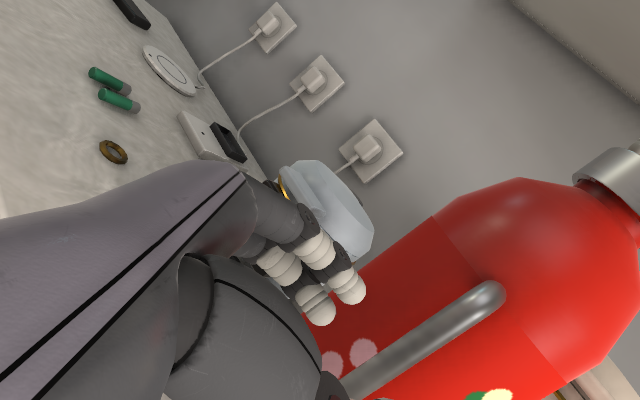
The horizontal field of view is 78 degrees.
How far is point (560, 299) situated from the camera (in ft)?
0.615

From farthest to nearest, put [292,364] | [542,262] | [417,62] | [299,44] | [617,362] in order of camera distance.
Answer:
[299,44]
[417,62]
[617,362]
[542,262]
[292,364]

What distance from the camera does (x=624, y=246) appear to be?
20.1 cm

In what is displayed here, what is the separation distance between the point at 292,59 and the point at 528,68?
426 mm

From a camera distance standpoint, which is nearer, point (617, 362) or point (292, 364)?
point (292, 364)

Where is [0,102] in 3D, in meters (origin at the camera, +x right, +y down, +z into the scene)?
(-0.248, -0.076, 0.307)

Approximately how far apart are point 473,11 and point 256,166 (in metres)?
0.458

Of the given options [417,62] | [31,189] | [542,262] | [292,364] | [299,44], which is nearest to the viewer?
[292,364]

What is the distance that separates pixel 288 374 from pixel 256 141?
735mm

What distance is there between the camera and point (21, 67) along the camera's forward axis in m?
0.358

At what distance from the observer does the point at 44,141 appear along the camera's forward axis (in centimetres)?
31.8

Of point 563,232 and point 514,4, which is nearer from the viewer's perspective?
point 563,232

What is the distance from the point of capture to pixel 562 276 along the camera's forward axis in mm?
189

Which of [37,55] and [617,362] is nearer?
[37,55]

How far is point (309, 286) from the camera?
0.183 meters

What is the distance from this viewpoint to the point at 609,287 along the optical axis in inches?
7.49

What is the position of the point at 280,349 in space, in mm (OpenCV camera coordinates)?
(-8, 30, 79)

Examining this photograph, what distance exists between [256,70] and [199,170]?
77.1 centimetres

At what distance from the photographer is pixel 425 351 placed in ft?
0.536

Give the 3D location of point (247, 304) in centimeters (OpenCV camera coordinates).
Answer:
(-1.4, 2.0, 7.7)

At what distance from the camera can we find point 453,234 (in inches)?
8.65

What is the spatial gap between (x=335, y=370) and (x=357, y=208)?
10.12 inches

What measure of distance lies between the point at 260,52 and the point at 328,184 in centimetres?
50.8
